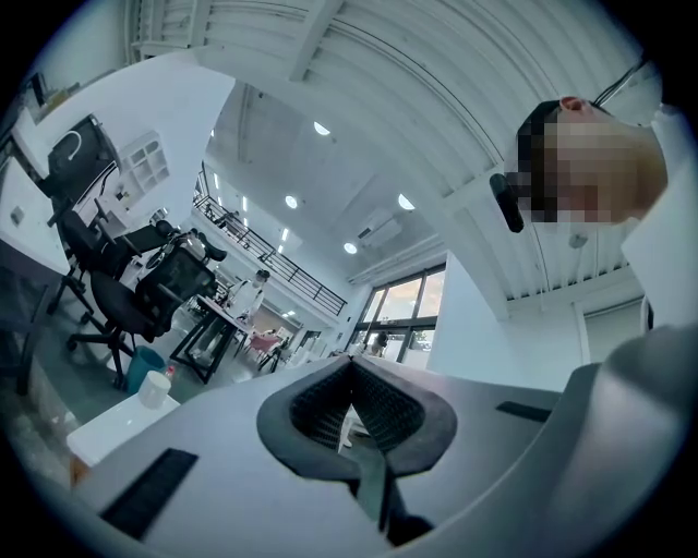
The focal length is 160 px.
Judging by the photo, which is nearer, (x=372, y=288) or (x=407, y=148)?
(x=407, y=148)

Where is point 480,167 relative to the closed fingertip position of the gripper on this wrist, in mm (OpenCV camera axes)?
(1187, -1066, 996)

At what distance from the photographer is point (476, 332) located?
7.593ft

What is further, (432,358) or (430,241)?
(430,241)

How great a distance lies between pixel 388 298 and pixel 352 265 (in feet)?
6.461

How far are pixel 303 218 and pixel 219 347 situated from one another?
473.9cm

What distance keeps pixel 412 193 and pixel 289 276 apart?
560.3 cm

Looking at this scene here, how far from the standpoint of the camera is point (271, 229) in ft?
19.425

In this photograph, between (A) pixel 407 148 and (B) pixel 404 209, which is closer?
(A) pixel 407 148

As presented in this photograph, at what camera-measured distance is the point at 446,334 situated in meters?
2.779

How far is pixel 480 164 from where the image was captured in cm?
108.5

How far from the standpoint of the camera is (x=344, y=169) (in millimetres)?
3634

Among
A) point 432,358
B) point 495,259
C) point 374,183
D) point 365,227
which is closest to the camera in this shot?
point 495,259

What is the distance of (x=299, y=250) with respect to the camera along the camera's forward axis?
6372 millimetres

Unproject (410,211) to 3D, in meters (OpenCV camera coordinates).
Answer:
(1.583, -1.711, 3.987)

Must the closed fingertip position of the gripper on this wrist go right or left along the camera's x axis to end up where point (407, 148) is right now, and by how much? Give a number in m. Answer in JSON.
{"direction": "right", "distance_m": 0.529}

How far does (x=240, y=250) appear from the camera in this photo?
5270mm

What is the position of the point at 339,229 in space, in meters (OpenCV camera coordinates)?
(-0.337, -1.628, 5.428)

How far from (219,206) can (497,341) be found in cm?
878.5

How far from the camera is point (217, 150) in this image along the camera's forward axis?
3823mm

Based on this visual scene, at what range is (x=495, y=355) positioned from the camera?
183.3 centimetres

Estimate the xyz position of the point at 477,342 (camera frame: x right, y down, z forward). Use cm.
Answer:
(208.2, 107.0, 220.5)

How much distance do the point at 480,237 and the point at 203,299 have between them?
10.658ft

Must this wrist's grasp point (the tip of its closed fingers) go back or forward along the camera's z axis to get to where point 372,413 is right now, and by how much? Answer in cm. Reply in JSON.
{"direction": "back", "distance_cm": 2.8}

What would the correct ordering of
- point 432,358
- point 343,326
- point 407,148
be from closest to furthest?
point 407,148 < point 432,358 < point 343,326

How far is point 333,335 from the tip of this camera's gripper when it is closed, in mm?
6361

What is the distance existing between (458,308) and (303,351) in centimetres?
513.9
